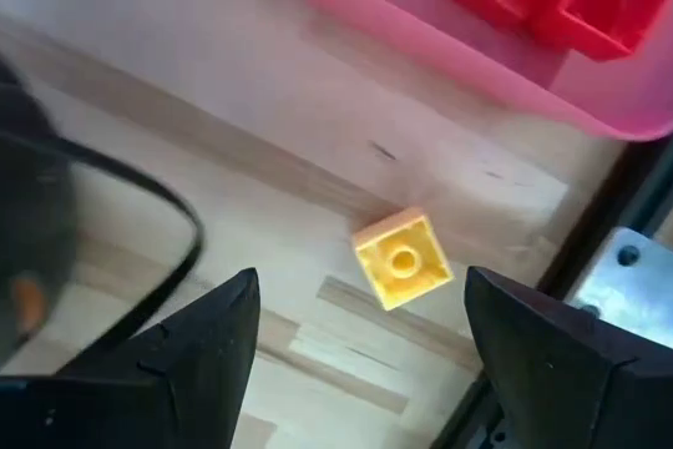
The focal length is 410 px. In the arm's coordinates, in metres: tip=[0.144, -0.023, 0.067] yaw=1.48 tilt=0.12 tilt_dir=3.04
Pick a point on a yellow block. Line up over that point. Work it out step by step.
Yellow block: at (398, 248)
Where the gripper would land: (356, 224)
Error right in the picture ≈ 0.017 m
Error up in the picture ≈ -0.007 m
Picture right, in the arm's axes = (cos(yaw), sin(yaw)) = (cos(1.48), sin(1.48)) = (0.091, 0.996)
Picture up, in the arm's axes = (-sin(yaw), cos(yaw)) = (-0.996, 0.091)
Move = error right · picture right + error up · picture up = 0.017 · (0.091, 0.996) + (-0.007) · (-0.996, 0.091) = (0.009, 0.016) m
New position = tip + move = (0.144, -0.023) + (0.009, 0.016) = (0.153, -0.007) m
Length of the move = √(0.009² + 0.016²) = 0.018 m
Lined up to begin with (within 0.02 m)? 0.018 < 0.02, so yes
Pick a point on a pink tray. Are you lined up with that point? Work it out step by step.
Pink tray: at (486, 60)
Where the gripper would land: (356, 224)
Error right in the picture ≈ 0.031 m
Error up in the picture ≈ 0.060 m
Picture right, in the arm's axes = (cos(yaw), sin(yaw)) = (cos(1.48), sin(1.48)) = (0.091, 0.996)
Picture up, in the arm's axes = (-sin(yaw), cos(yaw)) = (-0.996, 0.091)
Move = error right · picture right + error up · picture up = 0.031 · (0.091, 0.996) + 0.060 · (-0.996, 0.091) = (-0.057, 0.036) m
New position = tip + move = (0.144, -0.023) + (-0.057, 0.036) = (0.087, 0.013) m
Length of the move = √((-0.057)² + 0.036²) = 0.067 m
Lined up (within 0.02 m)? 0.067 ≥ 0.02, so no
